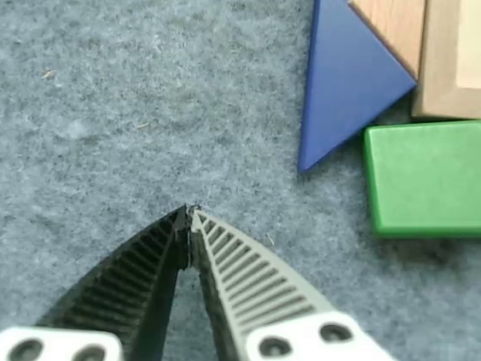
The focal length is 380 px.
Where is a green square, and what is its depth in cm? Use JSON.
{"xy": [423, 165], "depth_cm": 11.5}
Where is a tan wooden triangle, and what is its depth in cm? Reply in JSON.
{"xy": [391, 3], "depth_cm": 12.4}
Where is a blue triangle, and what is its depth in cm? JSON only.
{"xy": [355, 76], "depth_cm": 12.3}
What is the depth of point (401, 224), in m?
0.114
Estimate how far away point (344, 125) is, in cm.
12.3
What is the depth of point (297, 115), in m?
0.133
